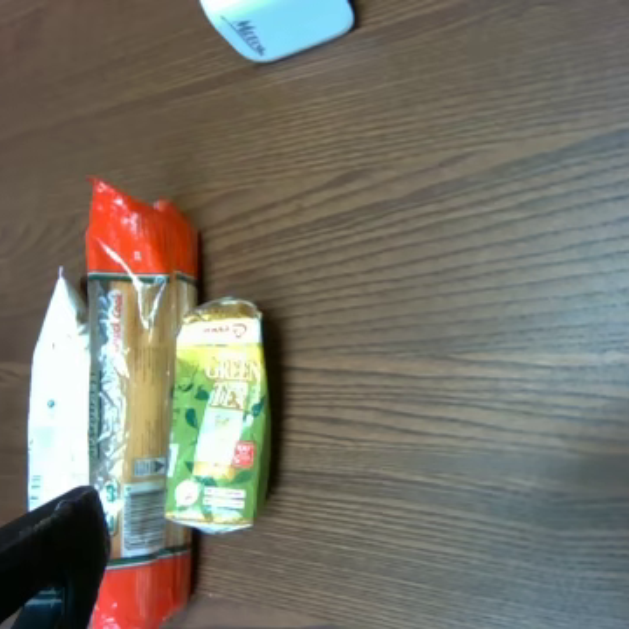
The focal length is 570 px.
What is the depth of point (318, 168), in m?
0.38
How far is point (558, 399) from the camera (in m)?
0.30
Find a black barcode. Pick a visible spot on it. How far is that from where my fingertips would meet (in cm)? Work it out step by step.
Where the fingertips would meet: pixel (376, 520), depth ≈ 9.5 cm
Black barcode: pixel (144, 509), depth ≈ 35.4 cm
Ahead = object depth − fingertip depth = 35.4 − 9.5 = 25.9 cm
Right of the fingertips ≈ -14.6 cm
Down from the fingertips ≈ 8.9 cm
Straight-line distance = √(ahead² + right² + down²) = √(25.9² + (-14.6)² + 8.9²) = 31.0 cm
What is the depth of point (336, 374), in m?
0.36
